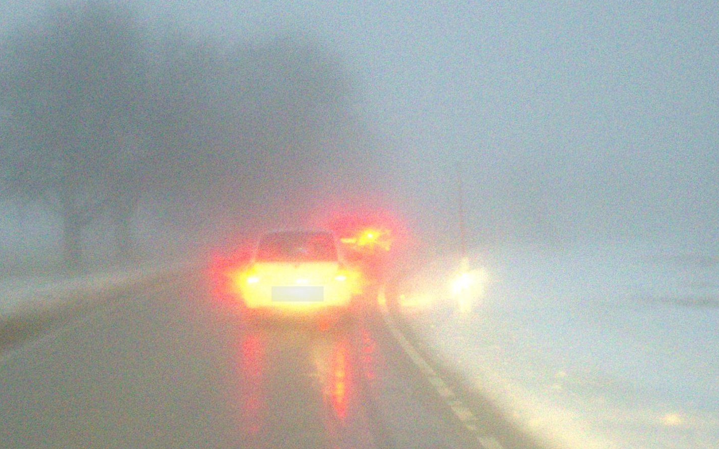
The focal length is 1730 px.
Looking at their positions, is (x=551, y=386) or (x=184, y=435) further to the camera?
(x=551, y=386)

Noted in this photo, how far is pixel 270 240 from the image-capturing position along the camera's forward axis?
24.2 metres

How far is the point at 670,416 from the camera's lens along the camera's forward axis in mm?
12530

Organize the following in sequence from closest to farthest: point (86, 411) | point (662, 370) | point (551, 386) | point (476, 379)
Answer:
1. point (86, 411)
2. point (551, 386)
3. point (476, 379)
4. point (662, 370)

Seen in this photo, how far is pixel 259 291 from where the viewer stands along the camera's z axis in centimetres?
2395

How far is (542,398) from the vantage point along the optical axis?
46.0 feet

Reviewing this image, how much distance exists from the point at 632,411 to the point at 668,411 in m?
0.31

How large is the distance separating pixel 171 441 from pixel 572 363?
654 cm

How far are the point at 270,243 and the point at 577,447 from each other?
513 inches

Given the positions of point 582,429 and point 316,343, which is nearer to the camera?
point 582,429

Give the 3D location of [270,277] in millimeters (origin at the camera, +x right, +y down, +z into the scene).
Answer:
(-1237, 727, 23969)

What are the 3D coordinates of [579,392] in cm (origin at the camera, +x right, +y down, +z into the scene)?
(183, 140, 1450)

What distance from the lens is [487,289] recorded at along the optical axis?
24003 mm

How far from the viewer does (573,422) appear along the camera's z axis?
12.3m

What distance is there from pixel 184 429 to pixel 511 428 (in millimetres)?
2395

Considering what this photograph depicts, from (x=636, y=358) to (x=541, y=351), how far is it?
1.10m

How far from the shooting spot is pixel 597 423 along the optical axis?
12.0 meters

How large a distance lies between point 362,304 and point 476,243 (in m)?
1.78

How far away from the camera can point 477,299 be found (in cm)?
2401

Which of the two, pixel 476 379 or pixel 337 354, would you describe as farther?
pixel 337 354

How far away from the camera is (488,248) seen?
24.1 m

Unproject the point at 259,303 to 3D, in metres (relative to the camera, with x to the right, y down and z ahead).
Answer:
(-1.38, 1.09, 23.91)

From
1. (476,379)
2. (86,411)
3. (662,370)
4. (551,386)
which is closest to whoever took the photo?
(86,411)
